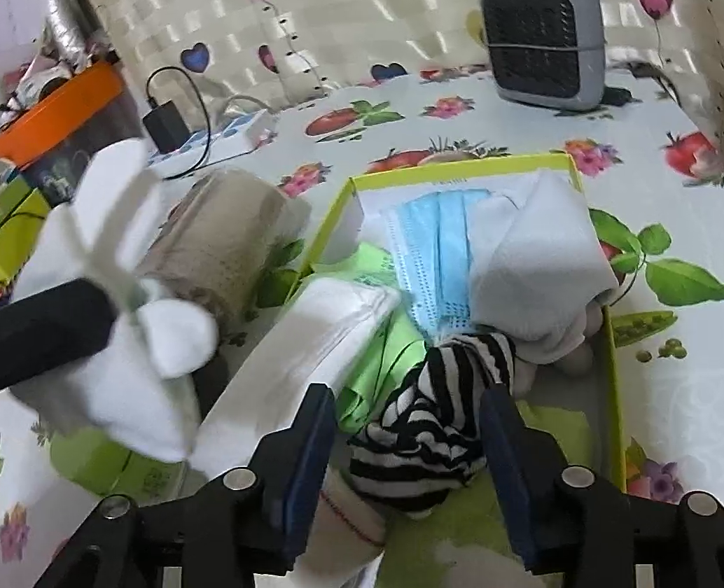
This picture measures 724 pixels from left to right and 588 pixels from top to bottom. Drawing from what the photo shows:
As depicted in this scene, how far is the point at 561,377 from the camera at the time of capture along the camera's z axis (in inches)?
6.02

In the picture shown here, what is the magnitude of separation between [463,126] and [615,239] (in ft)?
0.664

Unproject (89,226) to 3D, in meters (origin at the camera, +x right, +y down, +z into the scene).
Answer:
(-0.076, -0.018, 0.101)

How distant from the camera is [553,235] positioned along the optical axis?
0.480ft

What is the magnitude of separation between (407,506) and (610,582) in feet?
0.264

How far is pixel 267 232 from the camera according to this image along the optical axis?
286 mm

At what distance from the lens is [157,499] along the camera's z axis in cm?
18.3

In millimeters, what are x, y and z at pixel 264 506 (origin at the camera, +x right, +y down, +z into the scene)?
(-19, 41, 74)

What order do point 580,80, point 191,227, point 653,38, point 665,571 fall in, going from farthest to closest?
point 653,38
point 580,80
point 191,227
point 665,571

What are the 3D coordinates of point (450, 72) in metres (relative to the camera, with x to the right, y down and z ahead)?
(0.106, -0.278, 0.481)

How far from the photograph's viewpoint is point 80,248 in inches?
3.82

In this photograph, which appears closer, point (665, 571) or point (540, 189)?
point (665, 571)

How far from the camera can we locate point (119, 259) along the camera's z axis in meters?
0.105

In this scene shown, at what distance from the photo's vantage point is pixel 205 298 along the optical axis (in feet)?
0.757

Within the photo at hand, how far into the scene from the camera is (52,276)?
9.6 cm

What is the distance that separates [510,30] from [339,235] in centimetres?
24.5

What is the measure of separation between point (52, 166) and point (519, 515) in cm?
83.0

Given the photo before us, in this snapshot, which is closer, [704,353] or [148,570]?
[148,570]

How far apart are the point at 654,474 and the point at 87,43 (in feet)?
2.962

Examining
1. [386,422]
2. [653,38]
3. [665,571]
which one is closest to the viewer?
[665,571]

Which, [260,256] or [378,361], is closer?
[378,361]

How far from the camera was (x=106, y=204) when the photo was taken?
103mm
